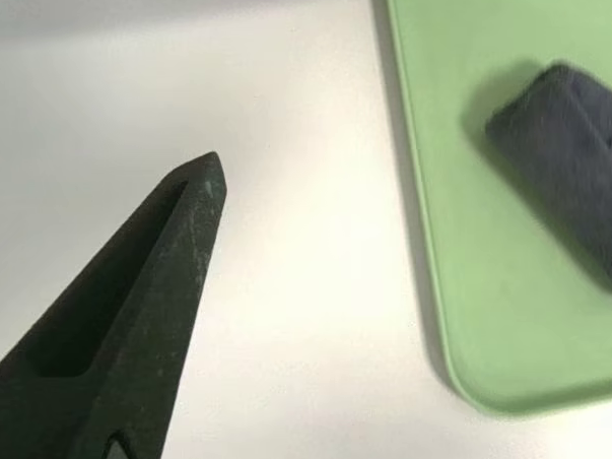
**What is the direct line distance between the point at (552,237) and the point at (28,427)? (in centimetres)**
Around 29cm, point to point.

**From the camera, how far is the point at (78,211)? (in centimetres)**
Somewhere near 34cm.

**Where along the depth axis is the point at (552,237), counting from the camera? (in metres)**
Around 0.32m.

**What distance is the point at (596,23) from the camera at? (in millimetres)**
Looks like 325mm.

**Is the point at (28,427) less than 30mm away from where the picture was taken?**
No

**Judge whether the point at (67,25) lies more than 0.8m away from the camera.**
No

